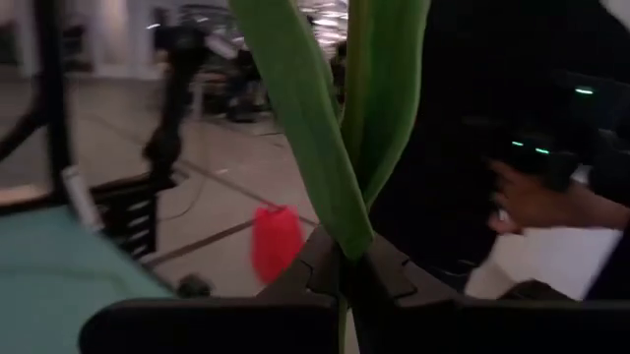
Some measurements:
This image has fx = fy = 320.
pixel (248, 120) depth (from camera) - 19 feet.
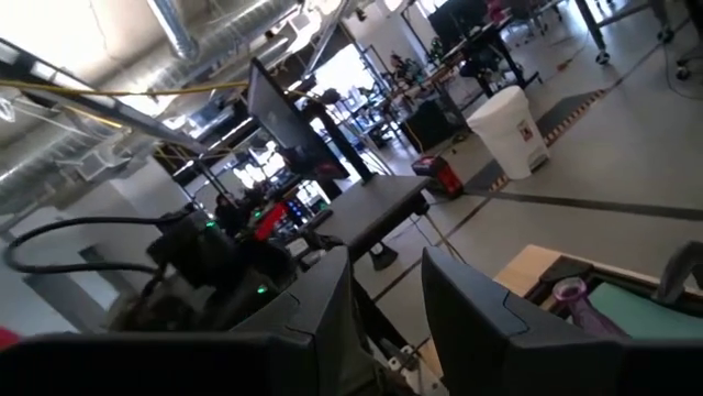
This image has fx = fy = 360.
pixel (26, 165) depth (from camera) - 11 feet.
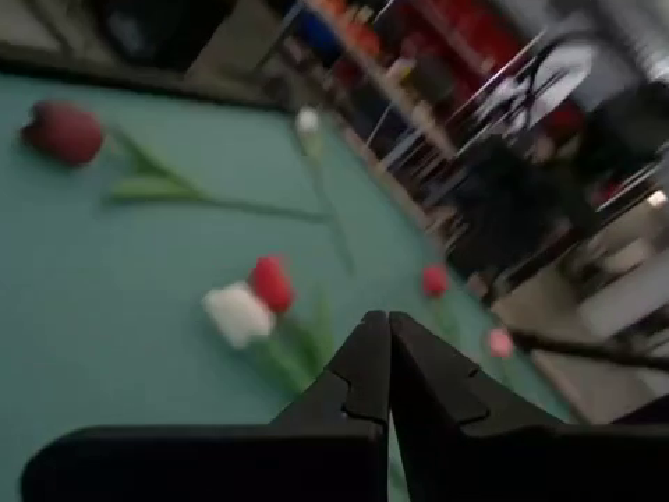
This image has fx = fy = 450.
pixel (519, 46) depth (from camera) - 12 feet.
